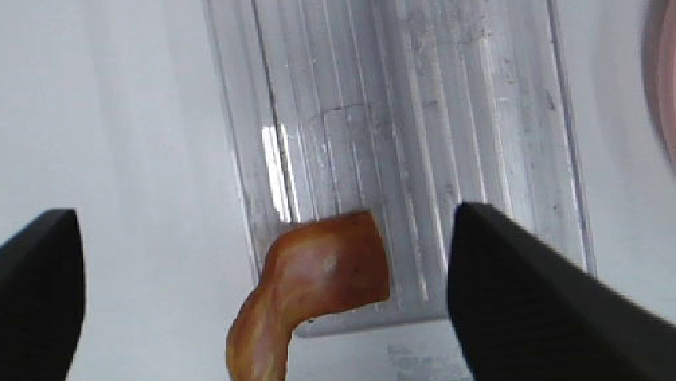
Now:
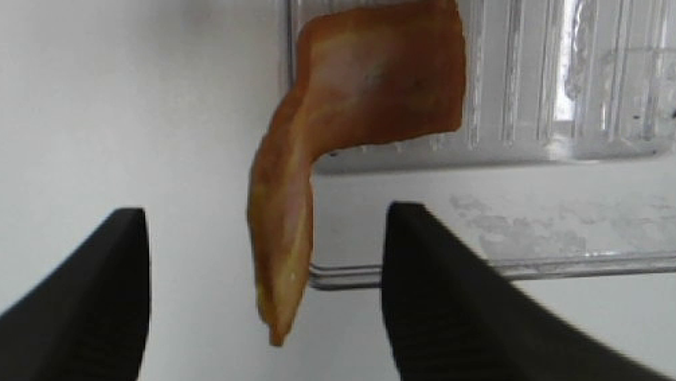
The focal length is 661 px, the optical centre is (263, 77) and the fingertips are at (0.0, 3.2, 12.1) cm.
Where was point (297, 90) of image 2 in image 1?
[263, 285]
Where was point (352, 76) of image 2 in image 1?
[315, 268]
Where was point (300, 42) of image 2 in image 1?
[270, 251]
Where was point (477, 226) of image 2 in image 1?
[398, 365]
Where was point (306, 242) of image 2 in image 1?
[276, 379]
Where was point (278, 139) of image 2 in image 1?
[241, 319]
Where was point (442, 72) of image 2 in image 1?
[371, 260]
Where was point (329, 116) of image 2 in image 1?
[301, 296]
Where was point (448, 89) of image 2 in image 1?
[376, 272]
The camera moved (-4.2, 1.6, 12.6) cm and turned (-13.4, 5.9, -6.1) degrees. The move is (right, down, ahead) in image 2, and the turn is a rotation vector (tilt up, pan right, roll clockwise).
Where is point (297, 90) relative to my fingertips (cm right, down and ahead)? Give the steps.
Same point in image 1: (263, 285)
Lens distortion: small
Corrected for the turn = (263, 285) rotated by (13.4, -5.9, 6.1) degrees = (183, 120)
Parallax in x = 183 - 297 = -114 px
Pixels from centre = 183 - 263 = -80 px
Depth = (focal length * move right - pixels from centre * move ahead) / parallax = (661 * (-4.2) - (-80) * 12.6) / (-114) = (-2776.2 - (-1008)) / (-114) = -1768.2 / (-114) = 15.5 cm
Right of the camera = (x - centre x) * depth / focal length = (297 - 263) * 15.5 / 661 = 0.8 cm
Down from the camera = (y - centre y) * depth / focal length = (90 - 77) * 15.5 / 661 = 0.3 cm
From the fingertips = (right, down, depth) - fingertips = (0.8, 0.3, 15.5) - (0.0, 3.2, 12.1) = (0.8, -2.9, 3.4) cm
Would closing now pinch that exact spot? no
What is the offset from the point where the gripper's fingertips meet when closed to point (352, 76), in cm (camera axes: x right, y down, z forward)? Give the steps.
Same point in image 1: (315, 268)
Lens distortion: small
Corrected for the turn = (315, 268) rotated by (13.4, -5.9, 6.1) degrees = (234, 109)
Parallax in x = 234 - 352 = -118 px
Pixels from centre = 234 - 263 = -29 px
Depth = (focal length * move right - pixels from centre * move ahead) / parallax = (661 * (-4.2) - (-29) * 12.6) / (-118) = (-2776.2 - (-365.4)) / (-118) = -2410.8 / (-118) = 20.4 cm
Right of the camera = (x - centre x) * depth / focal length = (352 - 263) * 20.4 / 661 = 2.7 cm
Down from the camera = (y - centre y) * depth / focal length = (76 - 77) * 20.4 / 661 = 0.0 cm
From the fingertips = (right, down, depth) - fingertips = (2.7, 0.0, 20.4) - (0.0, 3.2, 12.1) = (2.7, -3.2, 8.3) cm
Would closing now pinch that exact spot? no
